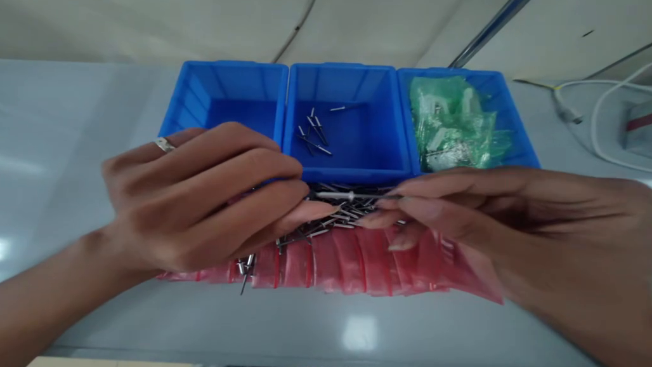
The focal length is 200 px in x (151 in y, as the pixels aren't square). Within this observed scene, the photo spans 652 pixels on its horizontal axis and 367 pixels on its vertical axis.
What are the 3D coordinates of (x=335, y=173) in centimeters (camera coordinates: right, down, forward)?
(0.7, -1.0, 15.1)

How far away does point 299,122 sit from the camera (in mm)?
216

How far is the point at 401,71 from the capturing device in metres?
0.205

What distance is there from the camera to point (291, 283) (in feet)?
0.470

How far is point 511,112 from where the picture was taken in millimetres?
204

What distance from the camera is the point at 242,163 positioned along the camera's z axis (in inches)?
2.96

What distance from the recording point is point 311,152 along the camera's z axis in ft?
0.679

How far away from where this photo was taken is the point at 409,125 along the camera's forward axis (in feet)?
0.592

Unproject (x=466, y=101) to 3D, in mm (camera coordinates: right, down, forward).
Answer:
(116, -92, 195)

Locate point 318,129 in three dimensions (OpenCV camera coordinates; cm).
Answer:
(-1.0, -7.5, 21.8)

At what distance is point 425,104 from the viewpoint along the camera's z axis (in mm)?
187

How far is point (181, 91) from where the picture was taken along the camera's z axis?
0.162 meters
